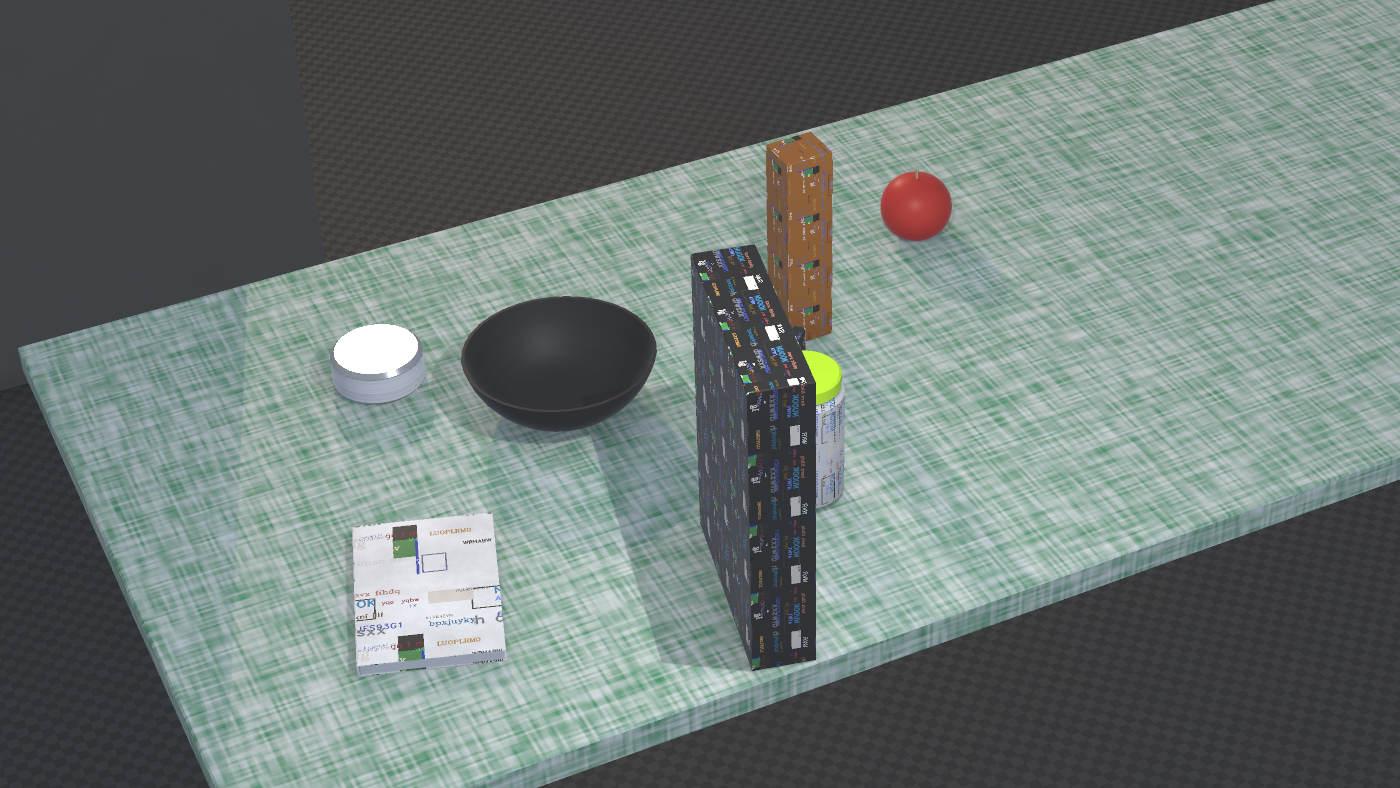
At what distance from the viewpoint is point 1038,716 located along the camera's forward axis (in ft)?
9.86

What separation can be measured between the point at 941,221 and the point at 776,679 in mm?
628

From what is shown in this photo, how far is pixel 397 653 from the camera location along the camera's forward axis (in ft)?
6.69

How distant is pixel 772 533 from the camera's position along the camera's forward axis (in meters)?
1.95

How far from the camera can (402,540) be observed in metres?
2.15

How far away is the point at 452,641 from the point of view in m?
2.05

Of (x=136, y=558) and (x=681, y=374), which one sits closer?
(x=136, y=558)

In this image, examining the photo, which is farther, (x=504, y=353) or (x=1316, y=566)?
(x=1316, y=566)

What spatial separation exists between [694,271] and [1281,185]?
2.722 feet

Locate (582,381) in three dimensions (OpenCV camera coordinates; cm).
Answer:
(-10.8, -1.1, 233.4)

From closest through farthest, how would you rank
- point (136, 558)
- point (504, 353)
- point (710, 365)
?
point (710, 365)
point (136, 558)
point (504, 353)

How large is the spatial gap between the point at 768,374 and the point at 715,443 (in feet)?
0.55

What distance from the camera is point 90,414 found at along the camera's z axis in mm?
2321

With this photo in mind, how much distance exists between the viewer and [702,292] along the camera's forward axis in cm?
198.0

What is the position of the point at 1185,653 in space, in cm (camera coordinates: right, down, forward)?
(58.7, 31.4, 308.3)

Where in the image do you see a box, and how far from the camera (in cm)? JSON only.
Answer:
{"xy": [801, 230], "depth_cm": 230.3}

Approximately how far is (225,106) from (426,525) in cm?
146.5

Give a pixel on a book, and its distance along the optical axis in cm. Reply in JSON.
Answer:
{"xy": [427, 595], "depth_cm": 209.3}

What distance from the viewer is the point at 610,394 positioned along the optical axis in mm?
2315
